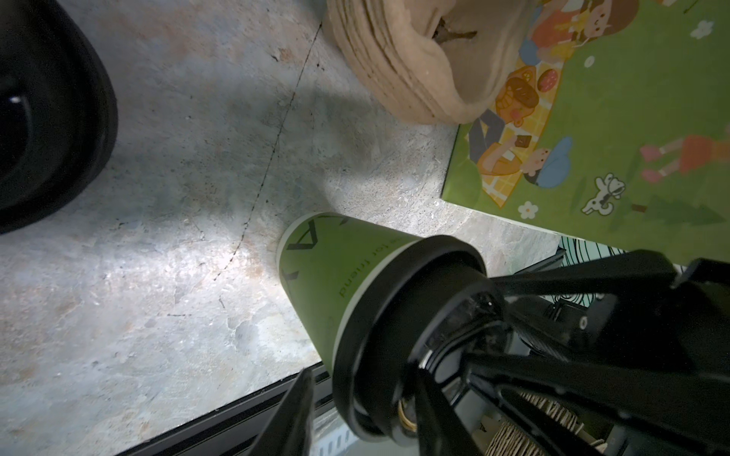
1. Would nudging the camera rightward bring the green picture box located at <632, 138> closer to the middle of the view?
yes
2. Hooking the green picture box located at <632, 138> and towing it rightward across the picture would take it which way, toward the centre or away from the centre?
away from the centre
